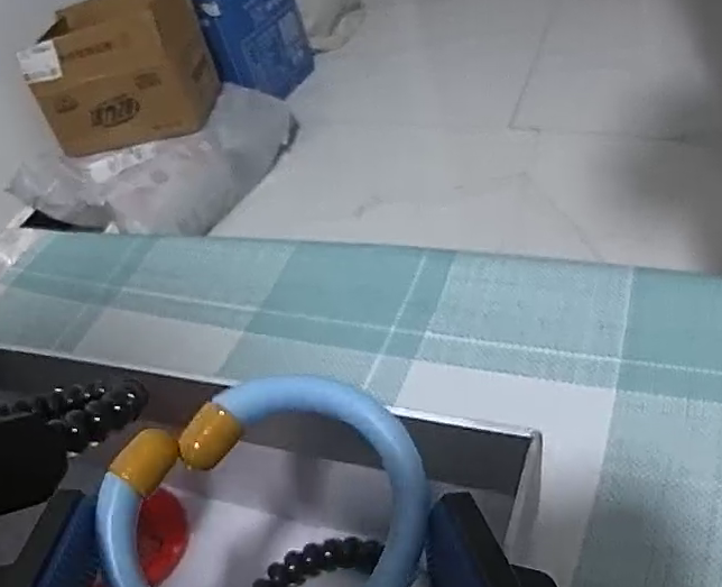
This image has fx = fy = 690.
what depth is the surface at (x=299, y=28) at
133.1 centimetres

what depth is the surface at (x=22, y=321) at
29.9 centimetres

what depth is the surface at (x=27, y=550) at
8.8 centimetres

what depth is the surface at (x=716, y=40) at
119.9 centimetres

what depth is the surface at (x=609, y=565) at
16.7 centimetres

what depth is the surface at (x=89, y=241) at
33.7 centimetres

